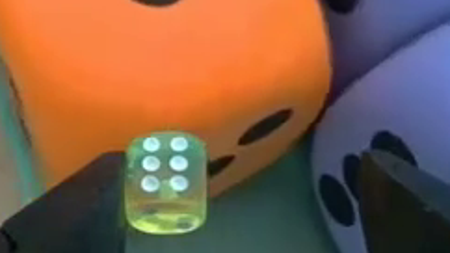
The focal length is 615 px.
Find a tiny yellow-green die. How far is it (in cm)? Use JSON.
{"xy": [166, 185], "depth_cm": 10.9}
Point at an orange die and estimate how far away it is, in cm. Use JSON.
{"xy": [141, 15], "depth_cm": 14.7}
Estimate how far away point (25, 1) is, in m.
0.15
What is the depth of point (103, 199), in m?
0.09
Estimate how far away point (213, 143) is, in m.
0.15
